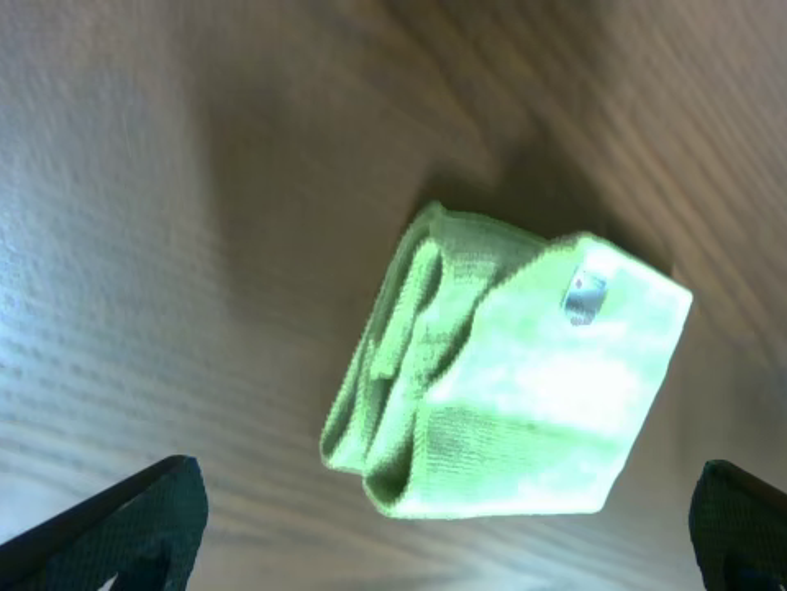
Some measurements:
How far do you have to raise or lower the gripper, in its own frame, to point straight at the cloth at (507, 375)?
Down 1.8 inches
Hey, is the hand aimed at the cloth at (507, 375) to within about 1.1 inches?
No
